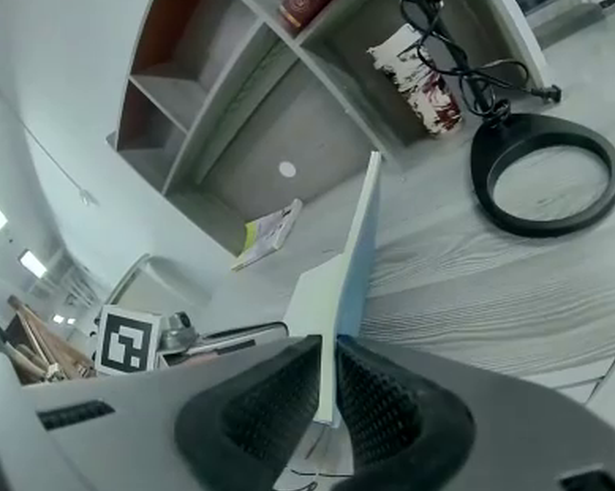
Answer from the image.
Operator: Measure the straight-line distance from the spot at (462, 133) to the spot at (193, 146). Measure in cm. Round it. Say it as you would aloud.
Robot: fifty-nine centimetres
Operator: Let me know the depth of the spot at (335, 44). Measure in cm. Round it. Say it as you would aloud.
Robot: thirty-five centimetres
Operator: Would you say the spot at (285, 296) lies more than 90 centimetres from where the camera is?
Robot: no
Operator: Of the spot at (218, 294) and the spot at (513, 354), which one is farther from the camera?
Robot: the spot at (218, 294)
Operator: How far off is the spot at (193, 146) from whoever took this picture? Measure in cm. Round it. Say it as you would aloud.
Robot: fifty-four centimetres
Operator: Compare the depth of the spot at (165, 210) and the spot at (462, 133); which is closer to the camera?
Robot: the spot at (462, 133)
